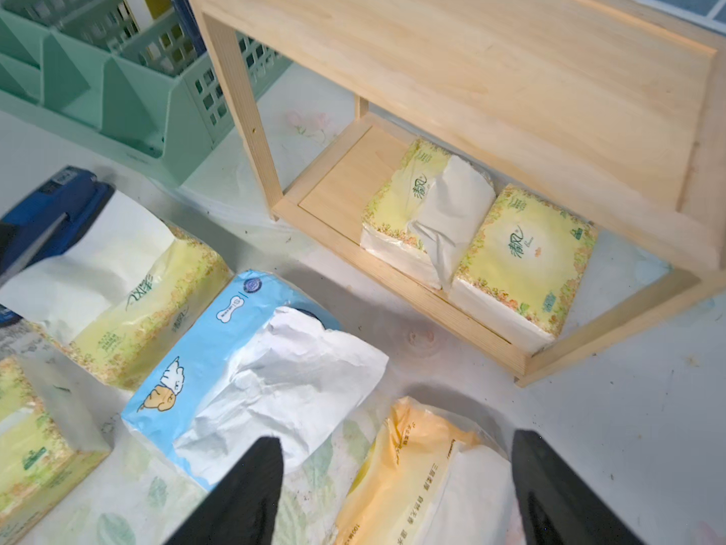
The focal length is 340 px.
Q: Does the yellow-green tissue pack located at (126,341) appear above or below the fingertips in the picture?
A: The yellow-green tissue pack located at (126,341) appears above the fingertips in the picture.
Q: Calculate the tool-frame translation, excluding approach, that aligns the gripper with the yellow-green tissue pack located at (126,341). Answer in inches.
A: Shift 8.3 in left and 3.6 in down.
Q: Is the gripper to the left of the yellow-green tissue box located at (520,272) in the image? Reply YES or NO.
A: YES
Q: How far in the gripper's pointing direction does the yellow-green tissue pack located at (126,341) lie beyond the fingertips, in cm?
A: I'd say 14.8 cm.
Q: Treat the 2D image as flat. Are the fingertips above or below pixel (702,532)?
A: The fingertips appear above pixel (702,532) in the 2D image.
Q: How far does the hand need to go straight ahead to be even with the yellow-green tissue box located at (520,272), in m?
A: About 0.195 m along the axis.
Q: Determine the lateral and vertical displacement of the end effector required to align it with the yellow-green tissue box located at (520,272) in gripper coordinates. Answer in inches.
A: It's 4.4 in right and 2.3 in down in the gripper's frame.
